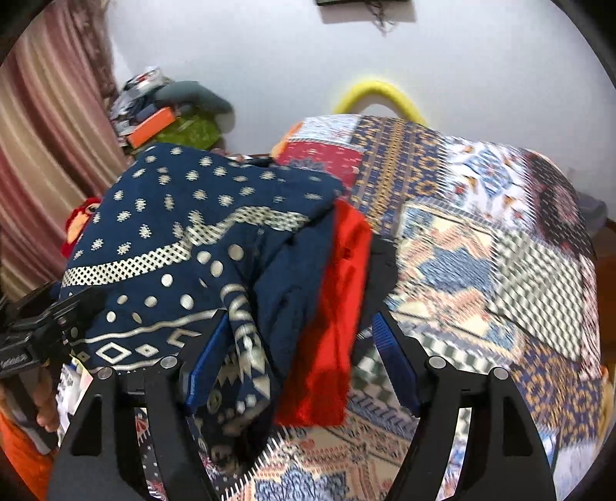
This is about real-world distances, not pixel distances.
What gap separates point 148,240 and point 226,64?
1.377m

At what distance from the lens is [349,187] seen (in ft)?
1.134

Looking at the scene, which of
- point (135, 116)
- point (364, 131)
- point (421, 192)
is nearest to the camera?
point (421, 192)

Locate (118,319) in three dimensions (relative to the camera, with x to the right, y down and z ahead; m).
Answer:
(-0.119, 0.041, 0.117)

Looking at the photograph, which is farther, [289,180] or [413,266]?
[413,266]

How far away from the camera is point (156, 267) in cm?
14.3

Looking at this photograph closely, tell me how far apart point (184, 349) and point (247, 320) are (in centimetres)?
3.7

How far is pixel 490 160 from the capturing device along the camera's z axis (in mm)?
283

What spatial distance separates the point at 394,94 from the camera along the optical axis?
0.851 meters

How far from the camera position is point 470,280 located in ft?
0.684

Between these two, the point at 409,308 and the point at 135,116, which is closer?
the point at 409,308

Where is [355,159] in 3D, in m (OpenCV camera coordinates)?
(0.089, -0.158, 0.361)

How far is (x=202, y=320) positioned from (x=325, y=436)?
6.34 inches

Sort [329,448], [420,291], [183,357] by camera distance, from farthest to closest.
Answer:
[420,291] → [329,448] → [183,357]

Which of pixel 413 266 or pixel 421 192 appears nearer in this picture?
pixel 413 266

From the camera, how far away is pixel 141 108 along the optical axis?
0.882 m

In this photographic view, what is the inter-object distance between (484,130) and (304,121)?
102.2cm

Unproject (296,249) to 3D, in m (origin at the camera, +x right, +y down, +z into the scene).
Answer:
(-0.003, -0.004, 0.150)

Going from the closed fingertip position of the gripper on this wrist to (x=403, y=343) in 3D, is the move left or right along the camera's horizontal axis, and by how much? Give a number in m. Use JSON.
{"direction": "right", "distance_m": 0.037}

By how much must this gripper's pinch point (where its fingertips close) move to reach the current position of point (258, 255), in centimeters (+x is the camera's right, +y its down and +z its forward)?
(-2.7, -3.7, 1.5)

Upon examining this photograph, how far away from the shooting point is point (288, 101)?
3.619 feet

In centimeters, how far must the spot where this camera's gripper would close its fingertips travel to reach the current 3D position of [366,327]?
10.7

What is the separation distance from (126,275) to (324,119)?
0.424 meters

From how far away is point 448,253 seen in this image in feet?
0.809

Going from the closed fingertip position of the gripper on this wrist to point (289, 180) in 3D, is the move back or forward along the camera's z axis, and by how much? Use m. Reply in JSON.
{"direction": "forward", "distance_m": 0.061}

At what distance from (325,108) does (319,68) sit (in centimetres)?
23.7

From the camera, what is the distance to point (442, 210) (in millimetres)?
299
